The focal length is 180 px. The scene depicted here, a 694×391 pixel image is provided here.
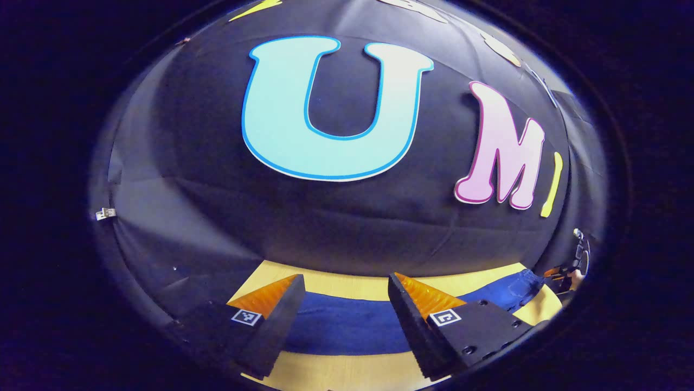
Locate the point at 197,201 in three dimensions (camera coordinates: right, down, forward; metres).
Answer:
(-0.365, 0.010, 0.309)

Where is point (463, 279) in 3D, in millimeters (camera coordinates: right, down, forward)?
(431, 340, 461)

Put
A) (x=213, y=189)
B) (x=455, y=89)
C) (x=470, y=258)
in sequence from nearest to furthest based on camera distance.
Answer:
(x=455, y=89) → (x=213, y=189) → (x=470, y=258)

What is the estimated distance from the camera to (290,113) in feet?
0.732

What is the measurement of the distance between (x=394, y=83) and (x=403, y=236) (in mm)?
336

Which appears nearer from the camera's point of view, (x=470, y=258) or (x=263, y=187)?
(x=263, y=187)

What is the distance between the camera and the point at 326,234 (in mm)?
356

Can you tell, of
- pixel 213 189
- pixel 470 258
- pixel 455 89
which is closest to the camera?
pixel 455 89

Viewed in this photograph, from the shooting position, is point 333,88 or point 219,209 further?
point 219,209

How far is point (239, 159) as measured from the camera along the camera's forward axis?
25.8 centimetres

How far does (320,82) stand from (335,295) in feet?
1.762

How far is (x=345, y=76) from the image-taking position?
213mm

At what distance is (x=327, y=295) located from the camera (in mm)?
388

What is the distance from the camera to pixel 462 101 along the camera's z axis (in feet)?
0.705

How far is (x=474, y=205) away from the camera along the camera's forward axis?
0.987ft

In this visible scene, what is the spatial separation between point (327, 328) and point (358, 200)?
32.8cm

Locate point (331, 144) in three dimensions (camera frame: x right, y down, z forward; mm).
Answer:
(-23, -90, 246)

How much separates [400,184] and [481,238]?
325 millimetres

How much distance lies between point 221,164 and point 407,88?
1.192ft

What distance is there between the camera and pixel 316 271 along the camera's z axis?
1.590 ft

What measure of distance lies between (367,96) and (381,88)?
2.9 cm

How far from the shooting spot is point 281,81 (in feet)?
0.661
